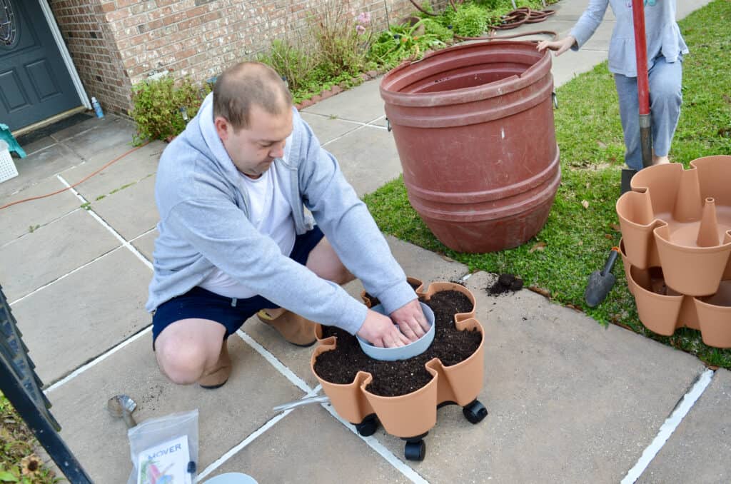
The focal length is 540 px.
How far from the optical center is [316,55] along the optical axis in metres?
6.15

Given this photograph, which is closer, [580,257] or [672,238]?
[672,238]

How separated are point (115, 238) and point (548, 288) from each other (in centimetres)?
289

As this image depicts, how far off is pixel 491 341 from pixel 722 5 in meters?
5.75

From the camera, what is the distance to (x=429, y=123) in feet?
7.54

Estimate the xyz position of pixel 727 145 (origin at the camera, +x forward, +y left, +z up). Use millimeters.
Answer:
(3107, -2101, 561)

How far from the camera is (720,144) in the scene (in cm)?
314

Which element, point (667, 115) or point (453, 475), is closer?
point (453, 475)

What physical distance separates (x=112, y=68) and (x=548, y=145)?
16.2ft

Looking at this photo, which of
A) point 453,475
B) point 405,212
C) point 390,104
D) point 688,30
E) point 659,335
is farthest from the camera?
point 688,30

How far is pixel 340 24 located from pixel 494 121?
467cm

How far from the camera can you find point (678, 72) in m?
2.42

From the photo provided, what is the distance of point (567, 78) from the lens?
16.0ft

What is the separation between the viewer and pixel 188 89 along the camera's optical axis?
17.9 ft

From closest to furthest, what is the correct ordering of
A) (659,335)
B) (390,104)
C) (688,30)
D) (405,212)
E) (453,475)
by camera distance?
(453,475) → (659,335) → (390,104) → (405,212) → (688,30)

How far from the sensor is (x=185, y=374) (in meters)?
2.01

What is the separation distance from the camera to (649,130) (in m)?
2.38

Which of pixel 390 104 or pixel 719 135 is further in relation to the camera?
pixel 719 135

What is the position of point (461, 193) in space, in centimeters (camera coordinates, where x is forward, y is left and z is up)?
(245, -44, 22)

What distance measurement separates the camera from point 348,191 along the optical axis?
2027 millimetres

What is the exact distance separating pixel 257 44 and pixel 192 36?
76 cm

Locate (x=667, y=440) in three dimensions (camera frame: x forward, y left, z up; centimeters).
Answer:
(168, -95, -62)

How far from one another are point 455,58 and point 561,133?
1.37 metres
